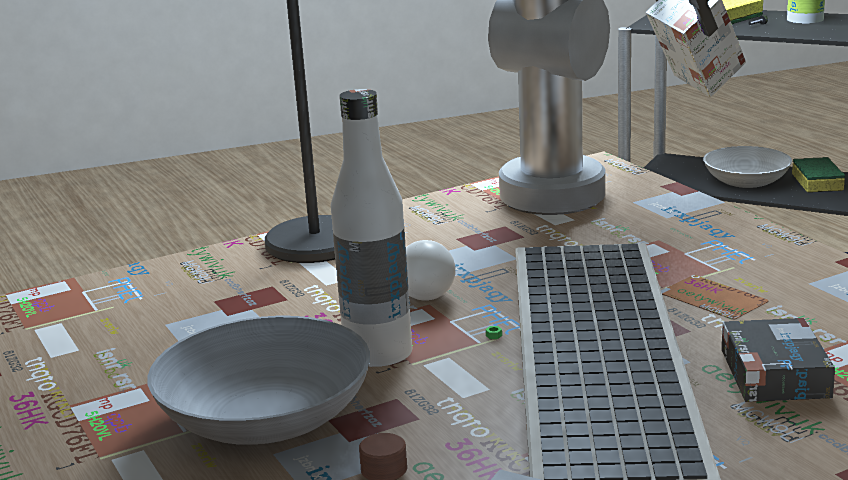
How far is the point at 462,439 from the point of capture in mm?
951

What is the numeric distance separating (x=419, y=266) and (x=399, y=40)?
10.328 ft

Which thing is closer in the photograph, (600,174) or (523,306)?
(523,306)

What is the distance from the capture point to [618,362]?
3.328 feet

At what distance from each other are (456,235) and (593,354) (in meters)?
0.336

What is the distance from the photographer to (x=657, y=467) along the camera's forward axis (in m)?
0.870

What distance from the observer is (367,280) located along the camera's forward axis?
103.7cm

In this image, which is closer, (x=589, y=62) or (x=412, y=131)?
(x=589, y=62)

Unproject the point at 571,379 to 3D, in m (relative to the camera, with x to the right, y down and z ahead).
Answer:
(0.117, 0.110, 0.993)

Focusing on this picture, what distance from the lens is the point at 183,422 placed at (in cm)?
92.5

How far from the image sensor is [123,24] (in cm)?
394.3

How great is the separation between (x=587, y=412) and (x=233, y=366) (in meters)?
0.300

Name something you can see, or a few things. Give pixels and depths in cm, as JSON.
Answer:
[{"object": "box", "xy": [777, 360], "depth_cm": 98.0}]

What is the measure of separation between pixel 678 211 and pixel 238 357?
1.794ft

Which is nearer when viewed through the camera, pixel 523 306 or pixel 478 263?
pixel 523 306

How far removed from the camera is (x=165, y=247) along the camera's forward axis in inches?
133.36

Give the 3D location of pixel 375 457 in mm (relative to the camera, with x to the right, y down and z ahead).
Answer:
(-35, 155, 894)

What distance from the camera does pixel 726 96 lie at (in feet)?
14.485
